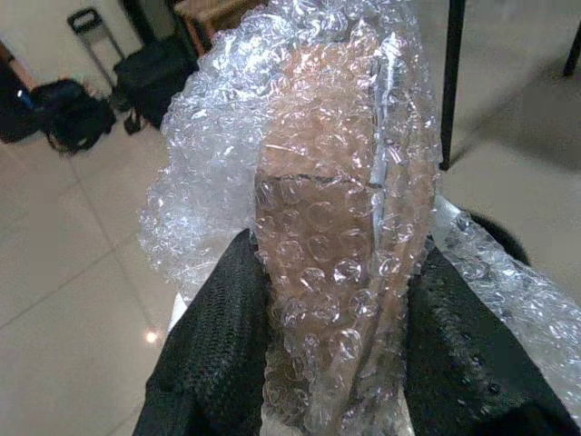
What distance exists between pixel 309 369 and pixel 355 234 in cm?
2.8

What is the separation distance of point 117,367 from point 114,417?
11.0 cm

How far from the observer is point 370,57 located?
0.08 meters

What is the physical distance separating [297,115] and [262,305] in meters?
0.04

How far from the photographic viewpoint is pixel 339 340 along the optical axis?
0.07 metres

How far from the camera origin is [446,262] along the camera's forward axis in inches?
2.75

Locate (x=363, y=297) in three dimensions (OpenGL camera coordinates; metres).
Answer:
(0.013, -0.015, -0.071)

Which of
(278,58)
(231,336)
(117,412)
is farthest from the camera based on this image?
(117,412)

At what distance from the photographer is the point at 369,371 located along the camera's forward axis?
7.0 centimetres

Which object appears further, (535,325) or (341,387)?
(535,325)

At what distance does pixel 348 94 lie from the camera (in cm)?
8.2

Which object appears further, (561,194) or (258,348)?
(561,194)

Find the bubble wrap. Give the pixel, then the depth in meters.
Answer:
[326,200], 0.073 meters

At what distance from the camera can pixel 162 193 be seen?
0.12 meters

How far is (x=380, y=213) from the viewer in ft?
0.24

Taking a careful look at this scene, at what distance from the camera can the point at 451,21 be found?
73.9cm

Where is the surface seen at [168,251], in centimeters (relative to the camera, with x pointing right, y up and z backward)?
(-4.0, -1.1, -11.9)
